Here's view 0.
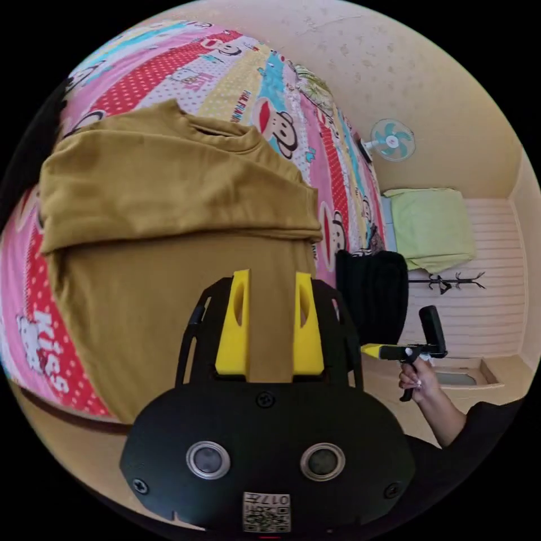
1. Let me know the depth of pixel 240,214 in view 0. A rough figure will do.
I'd estimate 21 cm.
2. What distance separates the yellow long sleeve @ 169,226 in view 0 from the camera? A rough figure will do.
That's 15 cm.
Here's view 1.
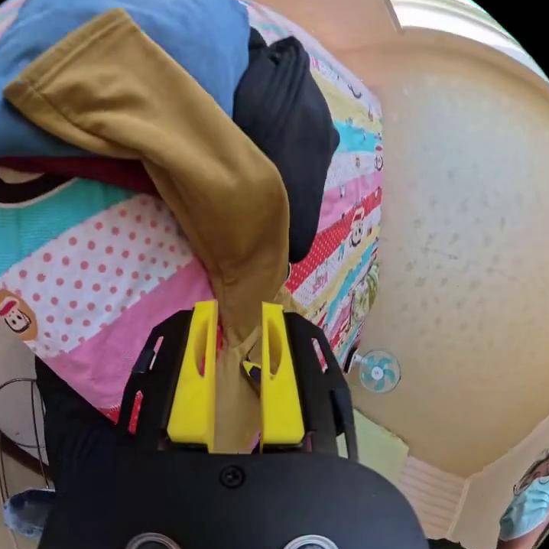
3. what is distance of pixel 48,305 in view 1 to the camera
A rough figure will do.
Somewhere near 14 cm.
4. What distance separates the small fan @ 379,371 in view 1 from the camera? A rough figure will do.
It's 160 cm away.
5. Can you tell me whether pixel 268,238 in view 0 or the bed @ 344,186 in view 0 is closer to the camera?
Closer: pixel 268,238 in view 0
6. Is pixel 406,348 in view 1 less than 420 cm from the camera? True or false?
true
